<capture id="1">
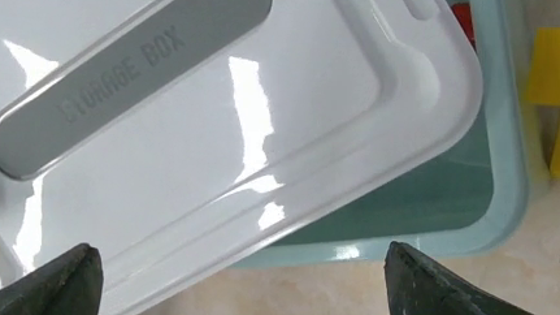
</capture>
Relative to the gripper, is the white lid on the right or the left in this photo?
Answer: Left.
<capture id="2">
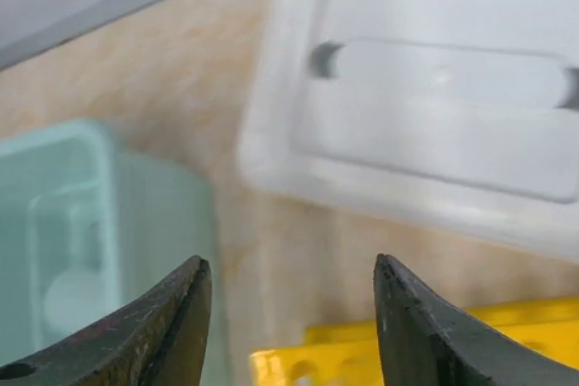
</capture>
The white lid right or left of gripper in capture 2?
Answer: Right.
